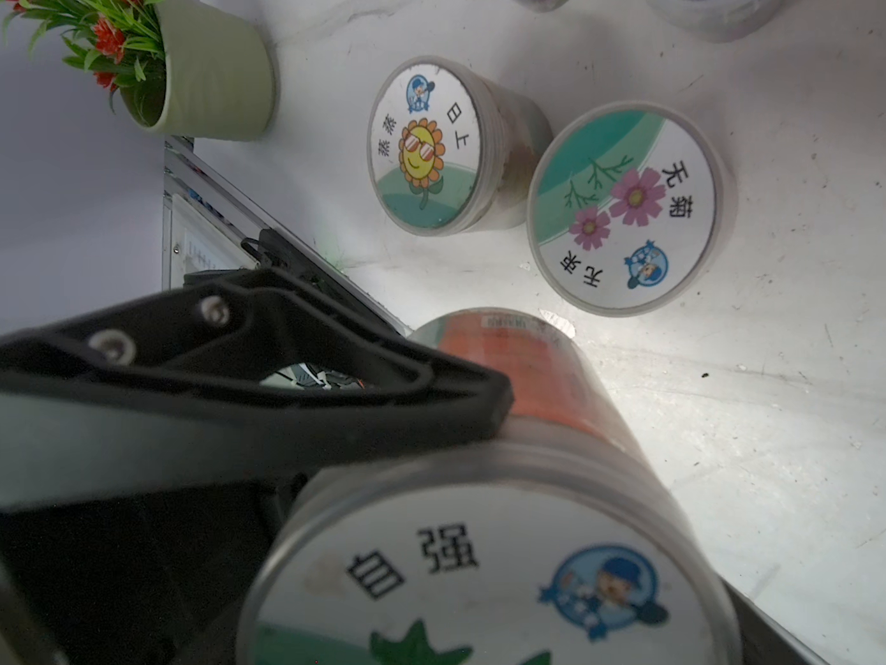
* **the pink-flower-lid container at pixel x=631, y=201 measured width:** 8.1cm
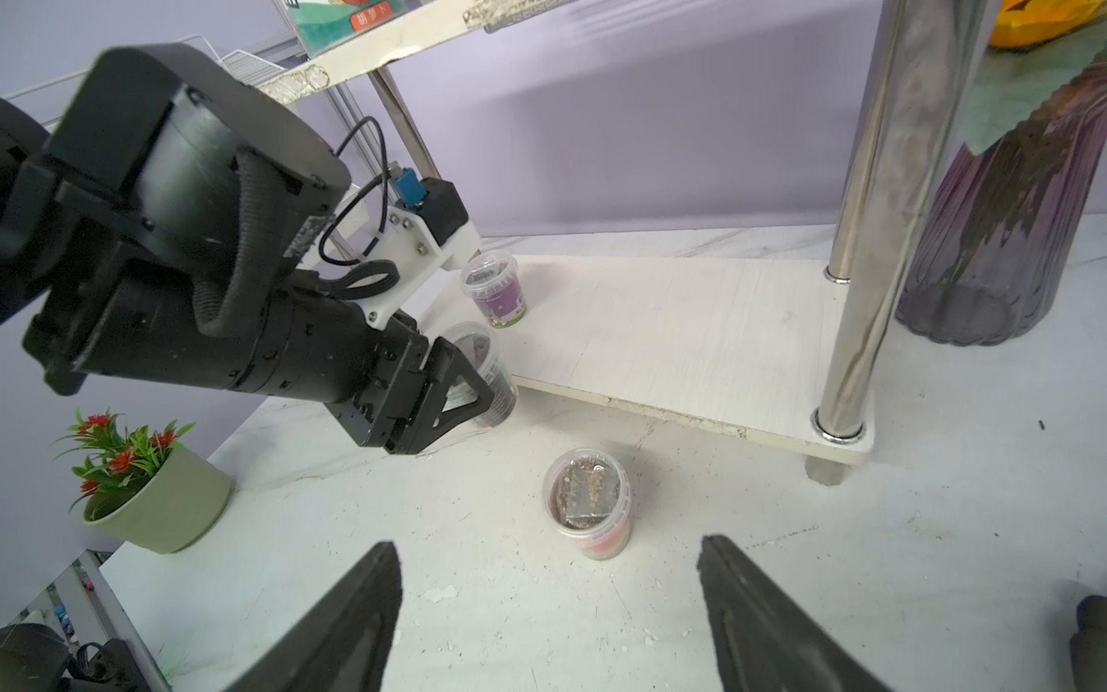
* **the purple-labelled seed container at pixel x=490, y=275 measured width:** 5.7cm
